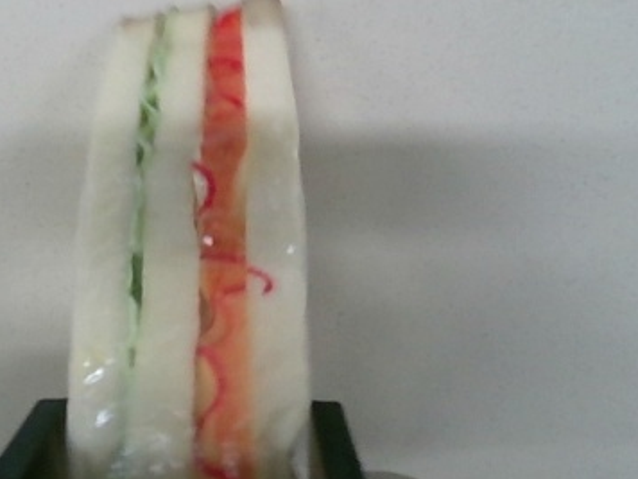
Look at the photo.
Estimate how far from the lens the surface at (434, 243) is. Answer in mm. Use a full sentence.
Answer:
The distance from the camera to the surface at (434, 243) is 228 millimetres.
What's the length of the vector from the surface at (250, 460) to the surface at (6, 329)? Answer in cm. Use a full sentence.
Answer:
In the real scene, the surface at (250, 460) and the surface at (6, 329) are separated by 10.8 centimetres, point to point.
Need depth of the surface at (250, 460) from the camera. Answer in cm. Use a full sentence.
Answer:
Seen from the camera, the surface at (250, 460) lies at a depth of 14.0 centimetres.
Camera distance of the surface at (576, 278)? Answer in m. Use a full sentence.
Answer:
From where the picture was taken, the surface at (576, 278) is about 0.241 metres away.
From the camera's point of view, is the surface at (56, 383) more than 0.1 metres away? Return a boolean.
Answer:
True
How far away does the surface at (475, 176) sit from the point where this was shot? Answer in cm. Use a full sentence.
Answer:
Relative to the camera, the surface at (475, 176) sits at a depth of 22.4 centimetres.
